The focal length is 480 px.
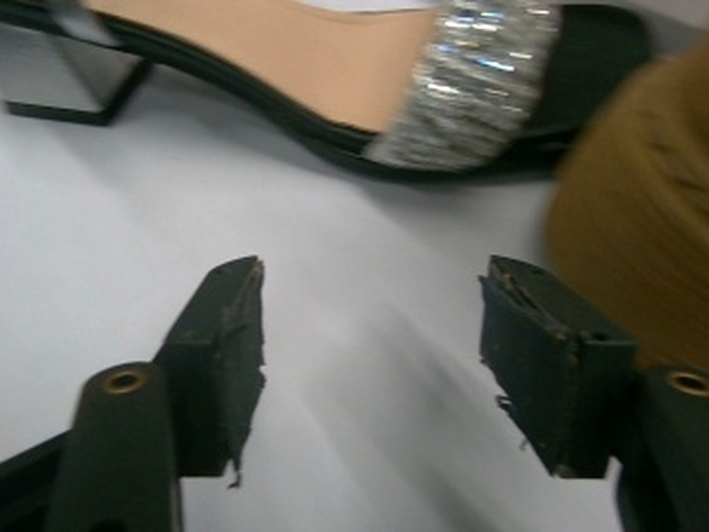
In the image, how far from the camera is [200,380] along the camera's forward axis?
66 mm

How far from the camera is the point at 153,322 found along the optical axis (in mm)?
132

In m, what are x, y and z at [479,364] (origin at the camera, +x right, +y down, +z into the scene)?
(0.032, 0.025, 0.125)

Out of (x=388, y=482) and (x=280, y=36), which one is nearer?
(x=388, y=482)

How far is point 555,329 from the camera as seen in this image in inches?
2.83

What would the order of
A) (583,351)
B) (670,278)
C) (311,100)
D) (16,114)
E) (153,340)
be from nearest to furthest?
(583,351), (670,278), (153,340), (311,100), (16,114)

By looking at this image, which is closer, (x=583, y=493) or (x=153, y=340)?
(x=583, y=493)

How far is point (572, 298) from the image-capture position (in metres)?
0.08

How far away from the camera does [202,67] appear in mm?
148

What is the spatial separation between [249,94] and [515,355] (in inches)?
4.65

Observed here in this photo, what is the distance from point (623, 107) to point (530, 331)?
0.225ft

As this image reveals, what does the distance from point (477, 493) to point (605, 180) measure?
0.247 feet

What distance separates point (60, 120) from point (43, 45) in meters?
0.03

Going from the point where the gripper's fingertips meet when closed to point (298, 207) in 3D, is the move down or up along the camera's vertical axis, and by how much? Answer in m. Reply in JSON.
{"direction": "up", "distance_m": 0.025}

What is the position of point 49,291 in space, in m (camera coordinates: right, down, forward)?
(-0.090, 0.008, 0.137)

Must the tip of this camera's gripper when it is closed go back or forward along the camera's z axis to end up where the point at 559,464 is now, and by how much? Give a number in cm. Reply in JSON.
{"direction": "back", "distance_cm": 4.1}

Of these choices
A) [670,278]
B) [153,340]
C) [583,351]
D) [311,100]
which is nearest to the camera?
[583,351]

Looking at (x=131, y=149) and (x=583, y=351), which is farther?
(x=131, y=149)

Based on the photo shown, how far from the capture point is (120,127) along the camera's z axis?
0.18 meters

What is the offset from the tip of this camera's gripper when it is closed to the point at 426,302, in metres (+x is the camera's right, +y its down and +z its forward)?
(0.016, 0.004, 0.022)

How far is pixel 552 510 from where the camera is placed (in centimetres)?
10.7

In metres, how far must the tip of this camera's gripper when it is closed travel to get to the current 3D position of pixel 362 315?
0.02

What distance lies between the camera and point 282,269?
0.462 feet

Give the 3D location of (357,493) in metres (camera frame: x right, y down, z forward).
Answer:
(0.001, 0.051, 0.108)

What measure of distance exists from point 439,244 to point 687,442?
0.10 m

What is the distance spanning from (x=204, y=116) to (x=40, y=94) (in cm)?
6.1

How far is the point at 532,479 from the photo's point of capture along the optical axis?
11.0 centimetres
